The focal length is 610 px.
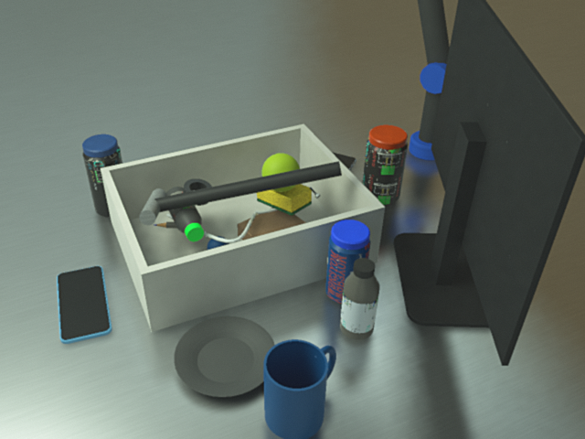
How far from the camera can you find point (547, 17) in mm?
2035

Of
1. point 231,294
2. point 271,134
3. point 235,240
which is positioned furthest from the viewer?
point 271,134

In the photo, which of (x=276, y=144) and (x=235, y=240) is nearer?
(x=235, y=240)

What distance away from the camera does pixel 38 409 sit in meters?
0.808

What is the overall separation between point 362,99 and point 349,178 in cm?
56.2

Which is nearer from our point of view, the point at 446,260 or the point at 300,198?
the point at 446,260

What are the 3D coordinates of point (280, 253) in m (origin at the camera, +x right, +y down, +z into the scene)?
(-0.019, 0.053, 0.945)

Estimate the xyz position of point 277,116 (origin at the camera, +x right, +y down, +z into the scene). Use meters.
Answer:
(-0.037, -0.250, 1.474)

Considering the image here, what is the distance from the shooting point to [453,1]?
2161 millimetres

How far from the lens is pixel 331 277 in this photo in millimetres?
953

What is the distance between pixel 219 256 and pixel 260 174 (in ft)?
1.150

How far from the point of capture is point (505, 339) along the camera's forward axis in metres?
0.755

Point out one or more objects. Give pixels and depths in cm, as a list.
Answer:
- mug [296,372]: 81.9 cm
- hammer [235,189]: 101.0 cm
- jar [385,162]: 112.8 cm
- monitor [491,186]: 82.2 cm

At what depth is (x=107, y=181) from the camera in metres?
1.030

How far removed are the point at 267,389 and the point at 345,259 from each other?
24.8 centimetres

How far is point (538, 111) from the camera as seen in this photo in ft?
2.201

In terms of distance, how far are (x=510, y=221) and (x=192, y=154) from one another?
591 mm

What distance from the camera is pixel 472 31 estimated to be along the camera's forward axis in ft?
3.035
